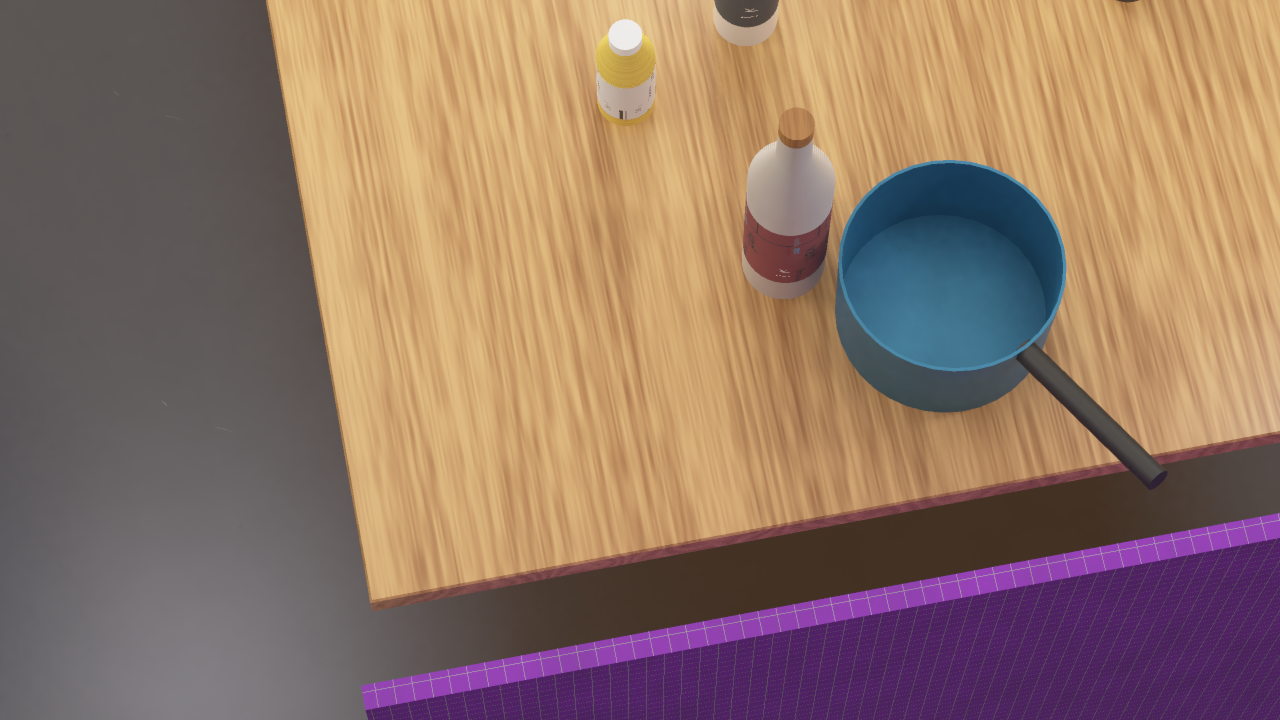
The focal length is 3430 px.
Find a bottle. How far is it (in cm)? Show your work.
Location: (788, 211)
Opposite edges: (746, 199), (831, 206)
Span in pixels = sqrt((831 - 746)**2 + (206 - 199)**2) = 85 px
Actual span ~ 7.3 cm
Depth = focal length * actual span / span in pixels = 3430 * 7.3 / 85 = 294.6 cm
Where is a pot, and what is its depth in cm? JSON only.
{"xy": [961, 297], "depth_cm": 311.3}
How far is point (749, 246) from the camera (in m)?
3.051
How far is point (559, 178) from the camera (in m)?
3.159
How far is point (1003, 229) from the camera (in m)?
3.124
